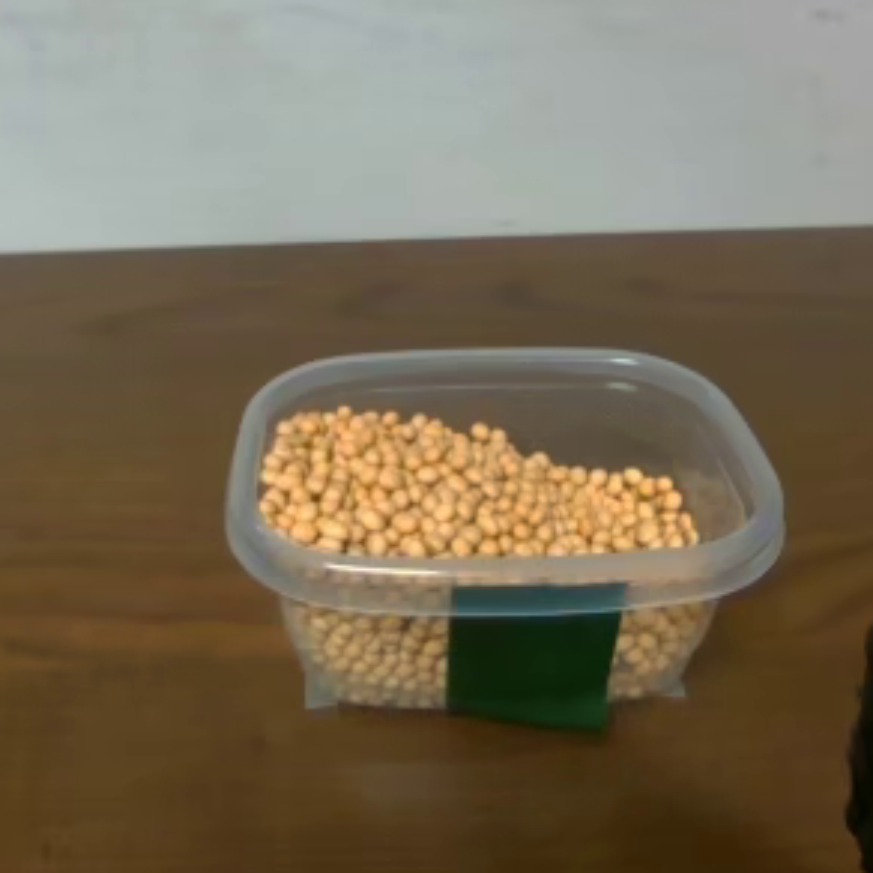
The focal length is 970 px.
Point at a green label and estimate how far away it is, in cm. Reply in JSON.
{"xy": [530, 656], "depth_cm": 26.6}
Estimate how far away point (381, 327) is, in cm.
51.6
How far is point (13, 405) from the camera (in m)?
0.47
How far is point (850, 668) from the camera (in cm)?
30.8
